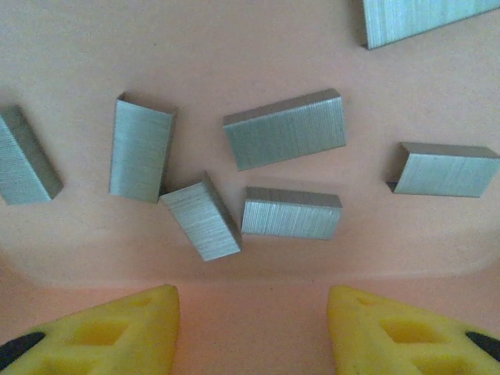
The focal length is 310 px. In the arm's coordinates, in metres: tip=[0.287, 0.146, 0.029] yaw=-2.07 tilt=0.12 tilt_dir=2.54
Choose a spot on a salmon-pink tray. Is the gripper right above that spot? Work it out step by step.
Salmon-pink tray: pixel (233, 62)
Going straight down, the gripper lands at: (254, 269)
Gap right in the image: about -0.005 m
Gap up in the image: about 0.066 m
Image right, in the arm's axes = (cos(yaw), sin(yaw)) = (cos(-2.07), sin(-2.07)) = (-0.479, -0.878)
Image up, in the arm's axes = (-sin(yaw), cos(yaw)) = (0.878, -0.479)
Move = gap right * image right + gap up * image up = -0.005 * (-0.479, -0.878) + 0.066 * (0.878, -0.479) = (0.060, -0.027) m
Goal = tip + move = (0.287, 0.146) + (0.060, -0.027) = (0.347, 0.119) m
Length of the move = sqrt(0.060^2 + (-0.027)^2) = 0.066 m
Lined up (within 0.02 m)? 0.066 >= 0.02, so no
